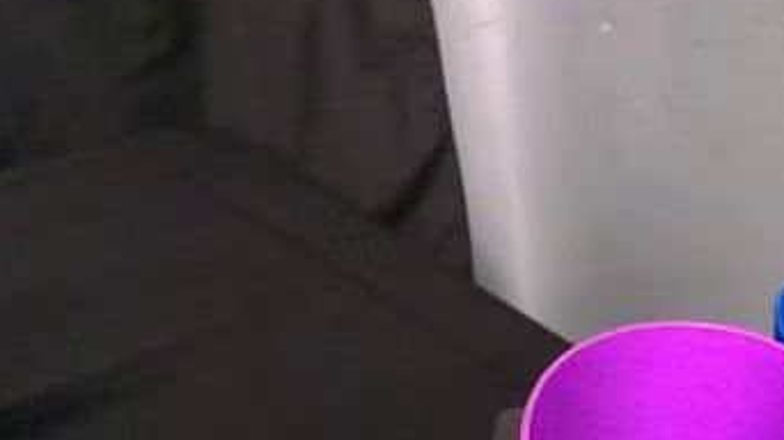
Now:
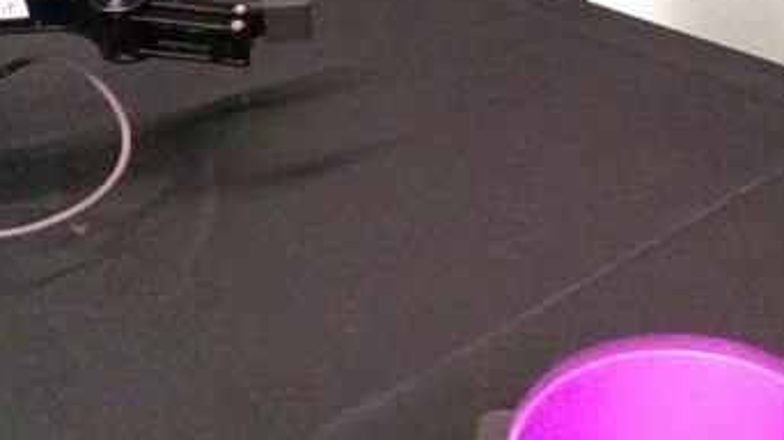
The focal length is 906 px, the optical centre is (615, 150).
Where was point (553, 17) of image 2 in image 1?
[377, 279]
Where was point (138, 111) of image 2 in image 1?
out of view
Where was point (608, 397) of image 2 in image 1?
moved
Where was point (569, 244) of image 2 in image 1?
out of view
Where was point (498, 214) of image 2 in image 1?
out of view
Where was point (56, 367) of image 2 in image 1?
out of view
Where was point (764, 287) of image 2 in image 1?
out of view
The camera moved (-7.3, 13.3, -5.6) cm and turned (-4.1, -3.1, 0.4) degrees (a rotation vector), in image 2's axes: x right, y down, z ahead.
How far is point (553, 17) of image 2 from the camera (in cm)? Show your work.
Match in image 1: (377, 279)
Lens distortion: small
Corrected for the turn = (377, 279) rotated by (4.1, 3.1, -0.4) degrees = (431, 214)
Disparity in y = 214 - 17 = 197 px
Pixels from centre = 214 - 150 = 64 px
Depth = (focal length * move down - pixels from centre * move ahead) / disparity = (906 * 13.3 - 64 * (-5.6)) / 197 = (12049.8 - (-358.4)) / 197 = 12408.2 / 197 = 63.0 cm
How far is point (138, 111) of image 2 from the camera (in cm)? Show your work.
Match in image 1: out of view, so can't triangulate
Estimated depth ≈ 50.0 cm
